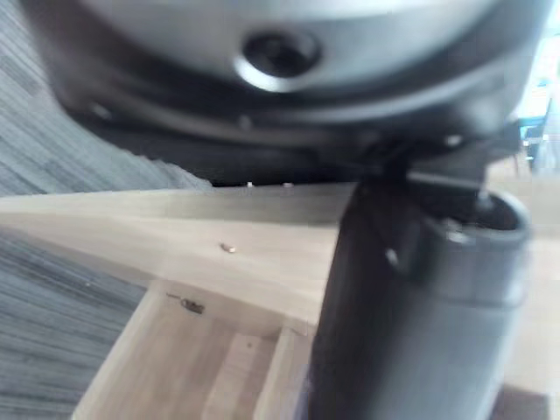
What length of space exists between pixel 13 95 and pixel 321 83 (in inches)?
26.70

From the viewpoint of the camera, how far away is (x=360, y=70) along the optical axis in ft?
0.150

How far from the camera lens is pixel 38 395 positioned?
1.705 ft

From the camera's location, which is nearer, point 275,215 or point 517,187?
point 517,187

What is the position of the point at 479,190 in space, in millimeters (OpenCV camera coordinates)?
(39, -7, 54)

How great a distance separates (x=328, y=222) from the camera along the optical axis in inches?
2.72

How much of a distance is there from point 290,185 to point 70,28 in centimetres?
5.6

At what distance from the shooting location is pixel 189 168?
3.26 inches

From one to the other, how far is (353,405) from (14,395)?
760mm

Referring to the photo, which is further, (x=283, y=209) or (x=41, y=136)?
(x=41, y=136)

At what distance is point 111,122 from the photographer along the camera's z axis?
0.232 ft

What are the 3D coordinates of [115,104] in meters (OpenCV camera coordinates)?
(-0.042, -0.028, 0.061)

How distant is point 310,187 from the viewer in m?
0.074

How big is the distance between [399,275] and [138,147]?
7.7 centimetres

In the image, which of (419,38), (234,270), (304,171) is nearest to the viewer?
(419,38)

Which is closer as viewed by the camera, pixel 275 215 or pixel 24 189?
pixel 275 215

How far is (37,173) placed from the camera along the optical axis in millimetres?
493

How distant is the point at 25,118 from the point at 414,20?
68.7cm

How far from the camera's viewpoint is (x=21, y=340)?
1.617 ft

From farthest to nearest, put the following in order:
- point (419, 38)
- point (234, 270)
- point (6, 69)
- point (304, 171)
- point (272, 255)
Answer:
1. point (6, 69)
2. point (234, 270)
3. point (272, 255)
4. point (304, 171)
5. point (419, 38)

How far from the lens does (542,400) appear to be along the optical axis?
9.98 inches

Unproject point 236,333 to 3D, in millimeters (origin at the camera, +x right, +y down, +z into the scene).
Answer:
(-120, 238, 574)

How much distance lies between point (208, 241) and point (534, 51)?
4.18 inches
